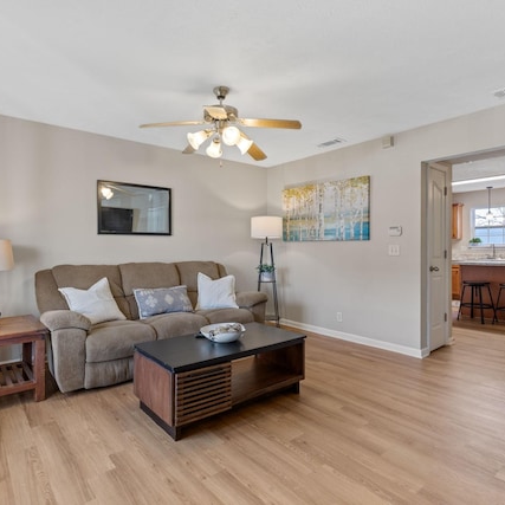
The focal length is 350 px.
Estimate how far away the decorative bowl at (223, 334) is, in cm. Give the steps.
Opposite edges: (199, 332), (245, 330)
True span: about 34.7 cm
Span in the image = sqrt((245 - 199)^2 + (332 - 330)^2) = 46 px
Distance = focal length * true span / span in the image = 350 * 34.7 / 46 = 264.0 cm
